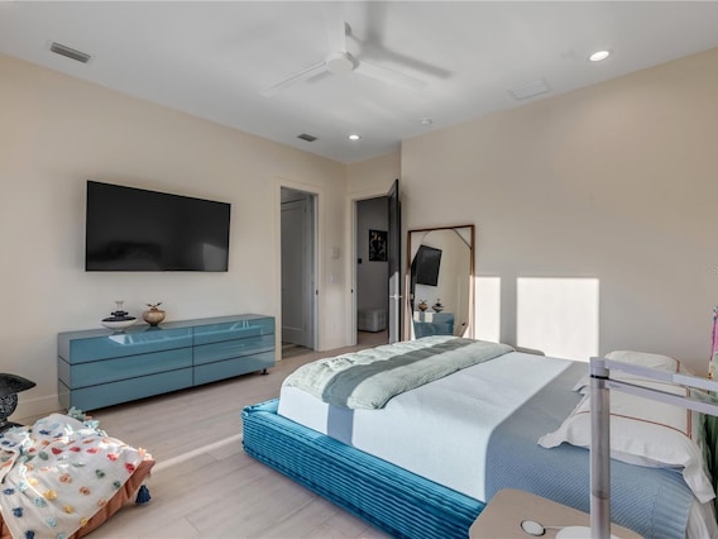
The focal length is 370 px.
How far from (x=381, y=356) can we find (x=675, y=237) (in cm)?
249

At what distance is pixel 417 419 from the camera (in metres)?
1.64

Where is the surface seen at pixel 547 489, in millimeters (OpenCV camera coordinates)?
(654, 761, 1283)

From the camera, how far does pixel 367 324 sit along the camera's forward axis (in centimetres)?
685

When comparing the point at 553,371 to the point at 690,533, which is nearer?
the point at 690,533

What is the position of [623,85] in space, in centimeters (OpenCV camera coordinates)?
(223, -155, 314)

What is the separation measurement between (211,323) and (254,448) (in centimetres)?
172

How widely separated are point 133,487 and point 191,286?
236 cm

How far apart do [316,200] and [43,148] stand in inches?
119

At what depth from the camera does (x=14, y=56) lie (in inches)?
110

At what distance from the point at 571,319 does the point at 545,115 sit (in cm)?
193

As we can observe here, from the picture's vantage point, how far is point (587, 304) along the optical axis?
3277mm

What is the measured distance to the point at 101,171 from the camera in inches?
129

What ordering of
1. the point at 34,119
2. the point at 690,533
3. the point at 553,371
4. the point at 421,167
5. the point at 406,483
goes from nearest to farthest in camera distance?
the point at 690,533 < the point at 406,483 < the point at 553,371 < the point at 34,119 < the point at 421,167

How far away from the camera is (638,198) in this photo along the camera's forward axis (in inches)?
120

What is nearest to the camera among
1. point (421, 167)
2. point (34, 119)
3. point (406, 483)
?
point (406, 483)

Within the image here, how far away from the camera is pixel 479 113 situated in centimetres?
385

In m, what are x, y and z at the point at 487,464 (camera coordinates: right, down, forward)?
(0.49, 0.75, 1.41)

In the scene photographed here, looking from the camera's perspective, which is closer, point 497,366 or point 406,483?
point 406,483

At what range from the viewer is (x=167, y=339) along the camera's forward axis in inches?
129

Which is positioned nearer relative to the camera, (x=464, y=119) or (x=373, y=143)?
(x=464, y=119)

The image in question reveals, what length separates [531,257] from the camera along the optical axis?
3.60m

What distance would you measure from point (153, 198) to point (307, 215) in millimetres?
2348
